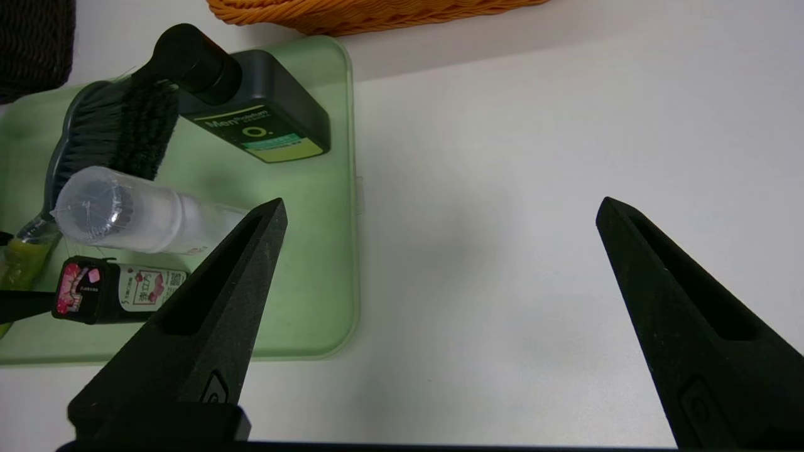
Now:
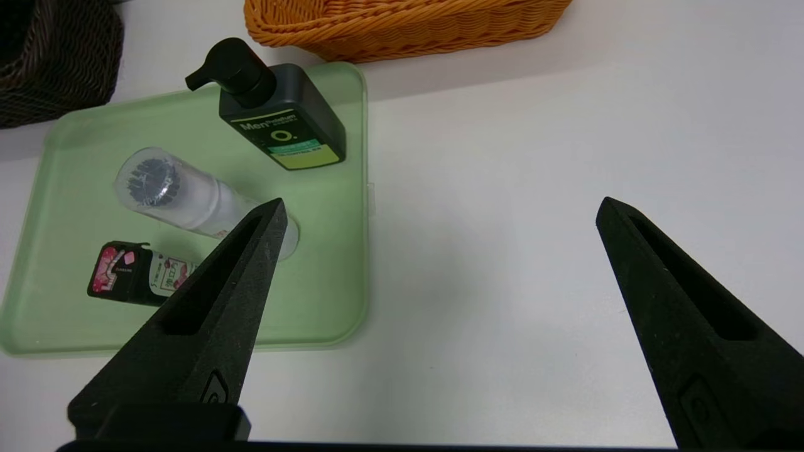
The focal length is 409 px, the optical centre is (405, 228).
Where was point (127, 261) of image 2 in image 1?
[92, 279]
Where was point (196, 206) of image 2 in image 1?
[155, 230]
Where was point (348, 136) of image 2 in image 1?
[332, 123]
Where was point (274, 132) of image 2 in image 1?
[245, 129]
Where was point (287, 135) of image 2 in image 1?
[261, 131]
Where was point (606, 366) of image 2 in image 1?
[615, 379]
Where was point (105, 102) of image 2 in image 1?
[62, 82]
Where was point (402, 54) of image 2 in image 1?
[390, 25]
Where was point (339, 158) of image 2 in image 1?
[323, 150]
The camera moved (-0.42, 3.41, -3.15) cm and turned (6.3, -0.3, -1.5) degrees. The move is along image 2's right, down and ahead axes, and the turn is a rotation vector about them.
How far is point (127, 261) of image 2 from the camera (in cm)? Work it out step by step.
Match in image 1: (92, 279)
Lens distortion: small
With the camera's turn undone = (92, 279) rotated by (-6.3, 0.3, 1.5) degrees = (88, 317)
Shift in y = 317 − 261 = 56 px
Pixels from centre = 317 − 228 = 89 px
Depth = (focal length × move down − pixels from centre × move ahead) / shift = (409 × 3.41 − 89 × (-3.15)) / 56 = (1394.69 − (-280.35)) / 56 = 1675.04 / 56 = 29.9 cm
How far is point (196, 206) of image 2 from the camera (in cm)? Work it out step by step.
Match in image 1: (155, 230)
Lens distortion: small
With the camera's turn undone = (155, 230) rotated by (-6.3, 0.3, 1.5) degrees = (156, 269)
Shift in y = 269 − 206 = 63 px
Pixels from centre = 269 − 228 = 41 px
Depth = (focal length × move down − pixels from centre × move ahead) / shift = (409 × 3.41 − 41 × (-3.15)) / 63 = (1394.69 − (-129.15)) / 63 = 1523.84 / 63 = 24.2 cm
